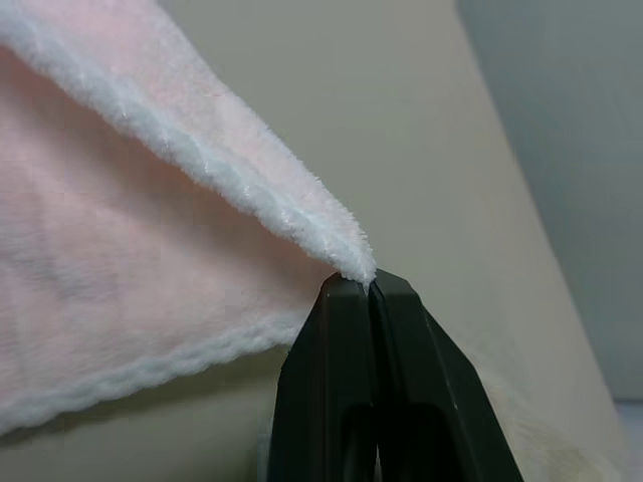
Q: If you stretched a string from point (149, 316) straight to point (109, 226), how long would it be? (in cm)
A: Best guess: 2.4 cm.
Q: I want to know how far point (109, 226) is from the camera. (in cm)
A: Depth: 9.6 cm.
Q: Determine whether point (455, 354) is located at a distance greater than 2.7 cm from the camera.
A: Yes.
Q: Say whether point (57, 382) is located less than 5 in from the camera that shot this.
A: Yes.
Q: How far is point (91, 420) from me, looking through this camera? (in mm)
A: 92 mm or so.
